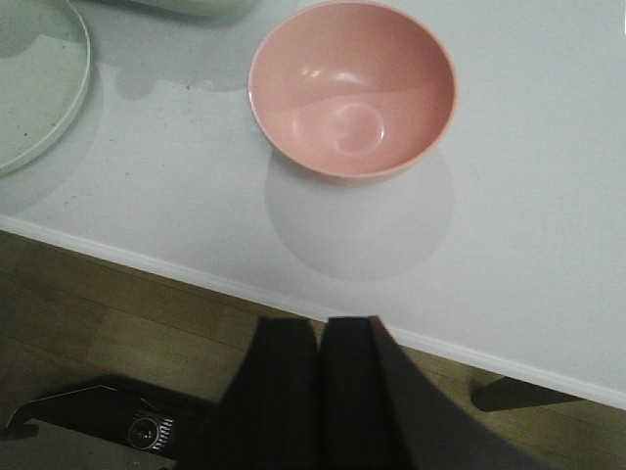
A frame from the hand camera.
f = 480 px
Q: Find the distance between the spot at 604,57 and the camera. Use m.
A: About 0.394m.
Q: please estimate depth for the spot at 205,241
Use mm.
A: About 335mm.
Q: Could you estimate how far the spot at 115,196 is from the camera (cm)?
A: About 34.5cm.
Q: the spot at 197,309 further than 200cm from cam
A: No.
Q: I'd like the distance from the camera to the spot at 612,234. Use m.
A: About 0.341m.
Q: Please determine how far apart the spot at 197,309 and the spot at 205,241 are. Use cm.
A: About 79.1cm.
